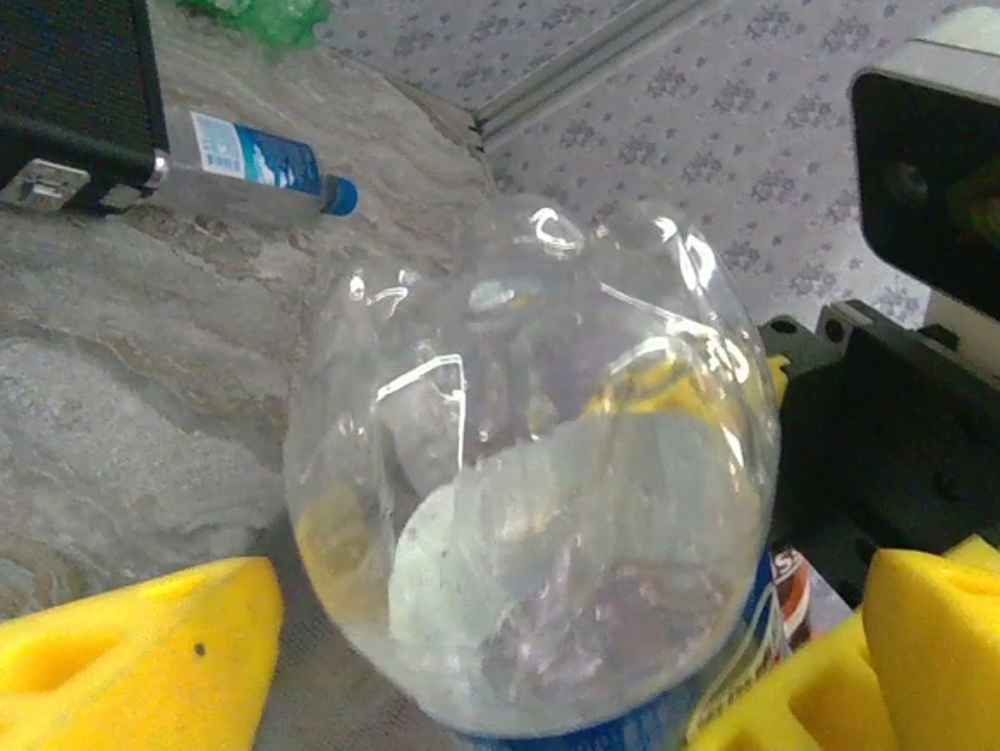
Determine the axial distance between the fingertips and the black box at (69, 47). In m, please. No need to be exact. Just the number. 0.30
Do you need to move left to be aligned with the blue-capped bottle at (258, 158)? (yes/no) yes
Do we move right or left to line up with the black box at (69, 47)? left
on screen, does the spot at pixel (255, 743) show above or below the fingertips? below
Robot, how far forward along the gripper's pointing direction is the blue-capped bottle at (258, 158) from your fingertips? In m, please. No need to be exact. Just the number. 0.37
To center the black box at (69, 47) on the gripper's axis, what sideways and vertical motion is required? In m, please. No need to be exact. left: 0.25, then up: 0.06
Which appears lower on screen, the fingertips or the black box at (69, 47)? the fingertips
